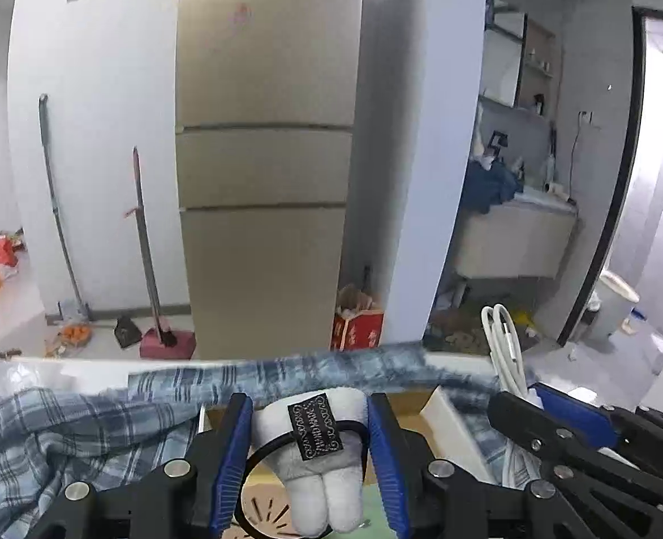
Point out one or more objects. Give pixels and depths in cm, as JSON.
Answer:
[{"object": "white plush tooth", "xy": [323, 474], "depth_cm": 10.0}, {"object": "fridge", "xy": [267, 157], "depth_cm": 96.5}, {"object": "open cardboard box", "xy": [456, 434], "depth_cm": 29.2}]

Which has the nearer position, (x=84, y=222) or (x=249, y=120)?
(x=249, y=120)

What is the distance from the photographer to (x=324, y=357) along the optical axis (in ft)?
1.395

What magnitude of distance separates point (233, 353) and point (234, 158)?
0.715 meters

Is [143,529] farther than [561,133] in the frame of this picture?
No

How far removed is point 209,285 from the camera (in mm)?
1099

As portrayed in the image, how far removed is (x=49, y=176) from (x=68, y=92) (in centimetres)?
38.8

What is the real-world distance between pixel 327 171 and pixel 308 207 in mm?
127

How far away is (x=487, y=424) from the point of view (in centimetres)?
34.4

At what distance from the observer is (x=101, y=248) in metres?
1.372

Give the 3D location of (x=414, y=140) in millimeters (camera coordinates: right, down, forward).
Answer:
(294, -457, 1141)

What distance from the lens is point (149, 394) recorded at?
30.6cm

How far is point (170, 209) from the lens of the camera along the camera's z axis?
1.404 metres

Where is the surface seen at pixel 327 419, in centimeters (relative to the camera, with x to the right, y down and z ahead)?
(-0.1, 4.9, 10.6)

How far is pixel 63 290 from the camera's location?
138.9 cm

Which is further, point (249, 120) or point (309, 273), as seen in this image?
point (309, 273)

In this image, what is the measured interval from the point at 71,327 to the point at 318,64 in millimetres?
1620

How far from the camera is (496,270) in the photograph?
1.523 metres
